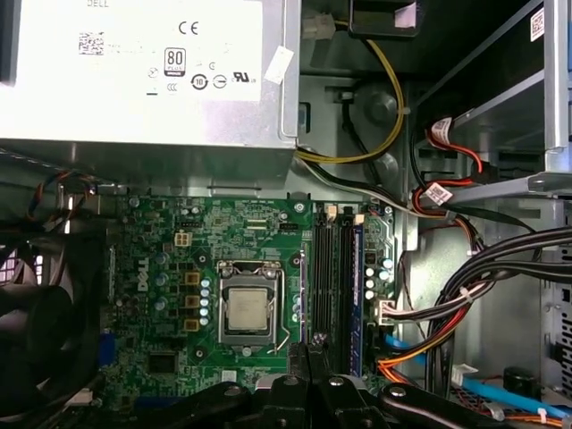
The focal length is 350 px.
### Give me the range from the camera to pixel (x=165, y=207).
0.283 m

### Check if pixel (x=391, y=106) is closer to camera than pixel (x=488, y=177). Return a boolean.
false

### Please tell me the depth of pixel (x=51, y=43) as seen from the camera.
0.142 m

